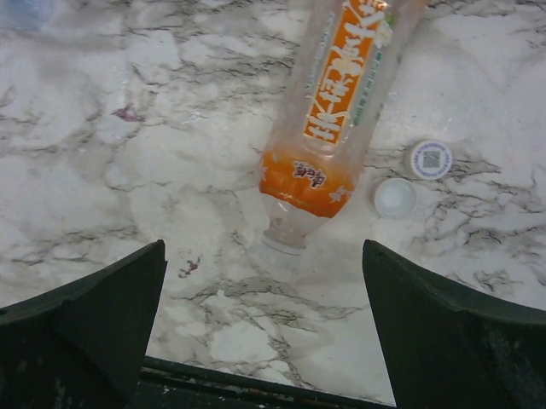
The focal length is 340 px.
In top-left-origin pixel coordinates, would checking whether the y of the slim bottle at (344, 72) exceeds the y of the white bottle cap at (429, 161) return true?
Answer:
no
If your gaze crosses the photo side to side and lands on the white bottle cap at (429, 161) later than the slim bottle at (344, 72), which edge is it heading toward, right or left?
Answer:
right
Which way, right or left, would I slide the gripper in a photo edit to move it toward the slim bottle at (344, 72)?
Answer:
right
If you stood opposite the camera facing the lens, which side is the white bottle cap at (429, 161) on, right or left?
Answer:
left
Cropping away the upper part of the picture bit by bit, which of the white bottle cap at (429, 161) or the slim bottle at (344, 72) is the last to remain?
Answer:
the white bottle cap
